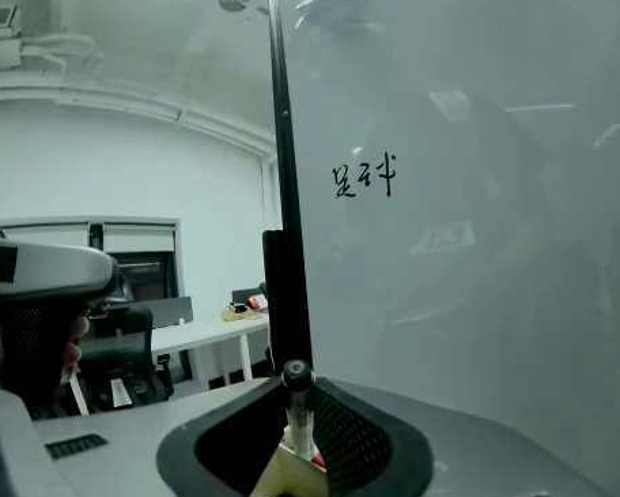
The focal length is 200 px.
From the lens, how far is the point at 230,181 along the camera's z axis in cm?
243.4

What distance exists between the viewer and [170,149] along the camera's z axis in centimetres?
192.2

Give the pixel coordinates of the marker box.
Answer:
[269,490]

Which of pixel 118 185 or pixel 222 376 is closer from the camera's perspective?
pixel 118 185

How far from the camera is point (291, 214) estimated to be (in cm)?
18.2

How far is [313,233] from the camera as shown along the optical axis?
0.551 feet

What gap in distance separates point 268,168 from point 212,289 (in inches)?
71.88

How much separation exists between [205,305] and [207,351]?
49.9cm

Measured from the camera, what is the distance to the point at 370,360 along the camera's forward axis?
0.436 ft

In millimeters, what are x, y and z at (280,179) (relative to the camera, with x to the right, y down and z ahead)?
(-27, -65, 191)

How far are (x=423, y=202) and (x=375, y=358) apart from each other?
0.109 m

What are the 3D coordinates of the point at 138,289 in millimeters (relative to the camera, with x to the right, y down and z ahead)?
(-1725, 354, 1656)

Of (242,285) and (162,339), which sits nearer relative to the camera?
(162,339)

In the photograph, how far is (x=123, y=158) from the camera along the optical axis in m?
1.556

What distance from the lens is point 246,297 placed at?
2163 millimetres

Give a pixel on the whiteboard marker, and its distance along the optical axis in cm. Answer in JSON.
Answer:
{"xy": [298, 379], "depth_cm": 8.6}

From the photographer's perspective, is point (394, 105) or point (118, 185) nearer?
point (394, 105)

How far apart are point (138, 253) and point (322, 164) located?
231.1 centimetres

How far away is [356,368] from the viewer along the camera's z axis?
138mm
